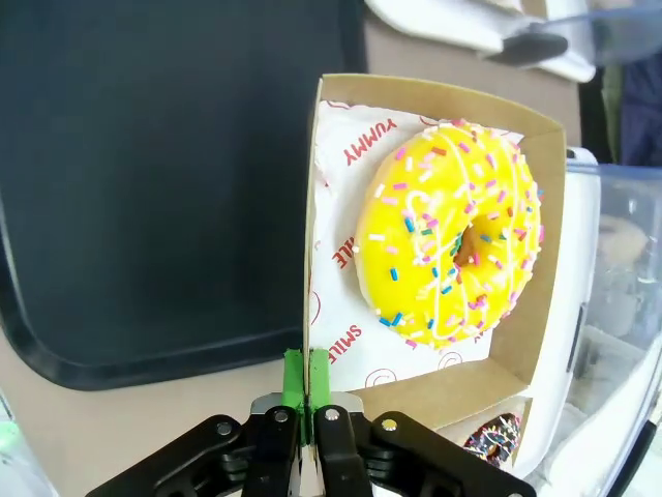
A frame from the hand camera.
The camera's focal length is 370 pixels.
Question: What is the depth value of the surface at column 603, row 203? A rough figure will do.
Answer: Approximately 346 millimeters.

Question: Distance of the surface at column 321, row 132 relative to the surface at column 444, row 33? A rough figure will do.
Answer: Approximately 174 millimeters.

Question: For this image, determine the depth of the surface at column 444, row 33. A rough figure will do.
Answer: Approximately 229 millimeters.

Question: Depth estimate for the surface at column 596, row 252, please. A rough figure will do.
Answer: Approximately 366 millimeters.

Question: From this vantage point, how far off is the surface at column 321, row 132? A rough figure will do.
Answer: Approximately 130 millimeters.

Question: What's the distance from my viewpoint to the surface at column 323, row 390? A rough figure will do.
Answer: Approximately 110 millimeters.

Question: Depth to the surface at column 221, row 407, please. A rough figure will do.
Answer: Approximately 252 millimeters.

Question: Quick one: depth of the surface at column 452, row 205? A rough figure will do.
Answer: Approximately 119 millimeters.

